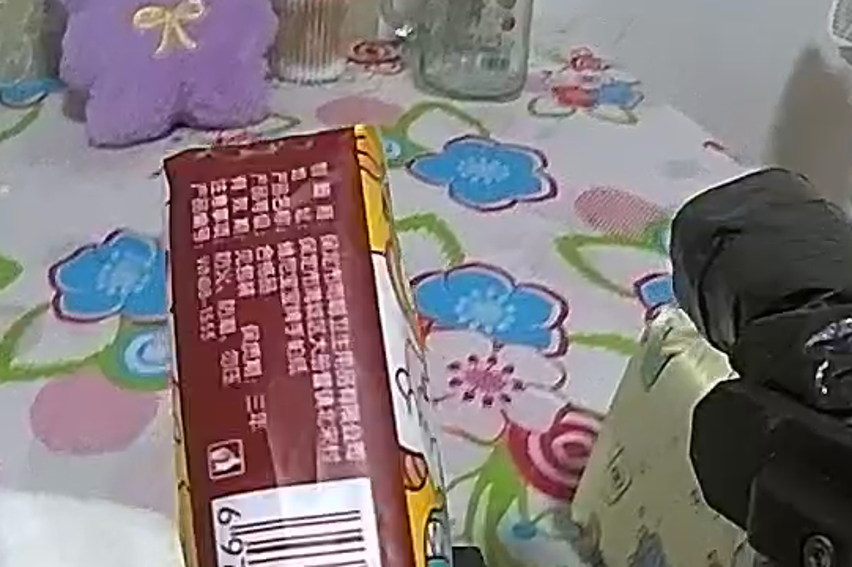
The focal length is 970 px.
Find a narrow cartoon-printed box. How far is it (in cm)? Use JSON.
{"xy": [312, 514], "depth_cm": 8.4}
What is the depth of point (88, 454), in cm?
36.6
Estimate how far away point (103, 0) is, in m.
0.561
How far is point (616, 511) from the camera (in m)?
0.295
